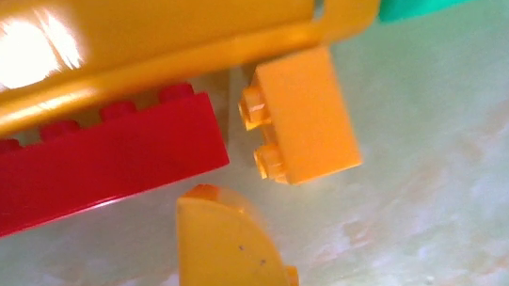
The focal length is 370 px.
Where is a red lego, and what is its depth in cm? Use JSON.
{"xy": [94, 167], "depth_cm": 9.0}
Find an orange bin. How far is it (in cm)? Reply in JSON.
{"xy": [132, 31], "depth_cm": 8.1}
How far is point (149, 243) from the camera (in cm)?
12.3
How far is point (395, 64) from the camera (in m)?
0.126
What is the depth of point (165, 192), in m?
0.123
